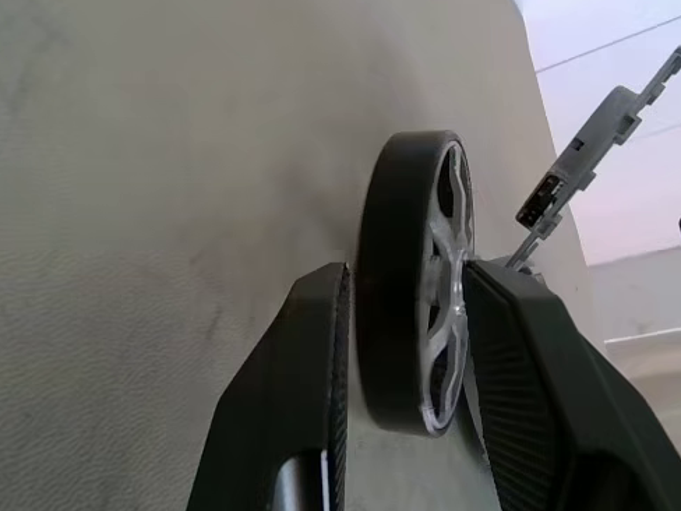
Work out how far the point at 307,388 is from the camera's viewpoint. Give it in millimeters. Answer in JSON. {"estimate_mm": 67}
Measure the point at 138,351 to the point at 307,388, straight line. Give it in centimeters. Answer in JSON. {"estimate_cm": 4.0}
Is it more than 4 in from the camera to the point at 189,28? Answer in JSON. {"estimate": true}
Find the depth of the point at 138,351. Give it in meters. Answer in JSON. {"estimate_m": 0.093}
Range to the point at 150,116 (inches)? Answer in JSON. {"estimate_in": 4.2}
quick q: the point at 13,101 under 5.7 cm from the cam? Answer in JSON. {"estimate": false}
